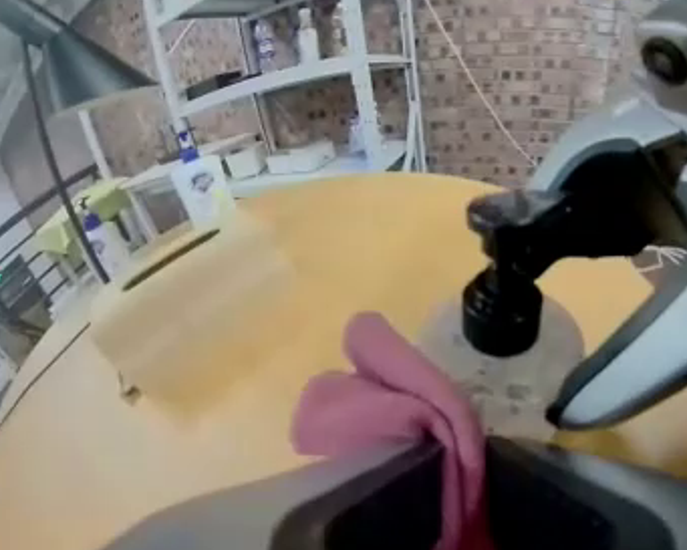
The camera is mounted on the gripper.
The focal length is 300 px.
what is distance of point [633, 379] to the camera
5.6 cm
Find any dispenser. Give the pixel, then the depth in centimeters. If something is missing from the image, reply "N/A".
[504, 319], 8.3 cm
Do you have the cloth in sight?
yes
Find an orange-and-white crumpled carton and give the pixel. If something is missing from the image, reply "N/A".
N/A
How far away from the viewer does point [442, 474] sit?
8.8 cm
